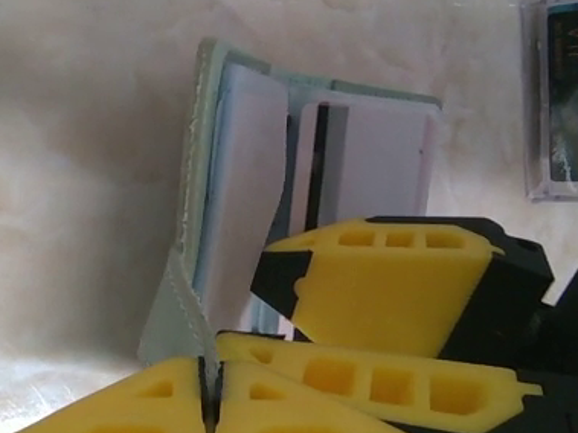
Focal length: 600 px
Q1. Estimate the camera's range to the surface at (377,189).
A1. 0.206 m or so.

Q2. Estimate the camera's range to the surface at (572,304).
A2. 0.159 m or so.

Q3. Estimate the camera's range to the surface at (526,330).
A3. 0.168 m or so.

